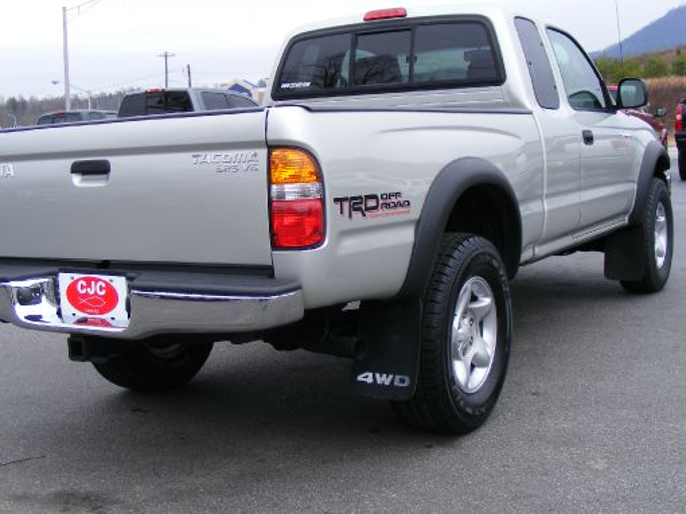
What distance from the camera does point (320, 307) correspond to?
3.32m

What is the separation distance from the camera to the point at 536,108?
15.9 ft

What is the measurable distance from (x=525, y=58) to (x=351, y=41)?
1.04 m

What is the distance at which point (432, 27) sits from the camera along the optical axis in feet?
16.6

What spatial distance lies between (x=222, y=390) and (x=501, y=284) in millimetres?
1673

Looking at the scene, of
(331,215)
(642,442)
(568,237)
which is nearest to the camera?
(331,215)

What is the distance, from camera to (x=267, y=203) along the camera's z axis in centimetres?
304

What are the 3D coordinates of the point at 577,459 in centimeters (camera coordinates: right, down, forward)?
(96, 83, 364)

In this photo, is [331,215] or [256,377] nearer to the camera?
[331,215]

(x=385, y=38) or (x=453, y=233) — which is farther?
(x=385, y=38)

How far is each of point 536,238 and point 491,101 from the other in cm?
78

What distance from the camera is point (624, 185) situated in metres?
6.21

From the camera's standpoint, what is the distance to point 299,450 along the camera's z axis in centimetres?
389

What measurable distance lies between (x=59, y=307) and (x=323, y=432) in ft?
4.43

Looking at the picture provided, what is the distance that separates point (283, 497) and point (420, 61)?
2.75 meters

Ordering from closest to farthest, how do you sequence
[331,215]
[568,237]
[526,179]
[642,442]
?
[331,215], [642,442], [526,179], [568,237]

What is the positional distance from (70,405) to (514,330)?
2.89 meters

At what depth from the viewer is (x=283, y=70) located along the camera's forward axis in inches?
225

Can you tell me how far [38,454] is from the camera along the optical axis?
396cm

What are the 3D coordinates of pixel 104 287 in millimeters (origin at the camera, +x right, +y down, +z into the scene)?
(-901, 114, 3338)

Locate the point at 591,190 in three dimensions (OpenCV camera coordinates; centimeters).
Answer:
(153, -41, 555)

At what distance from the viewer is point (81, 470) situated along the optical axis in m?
3.75

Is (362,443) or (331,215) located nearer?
(331,215)
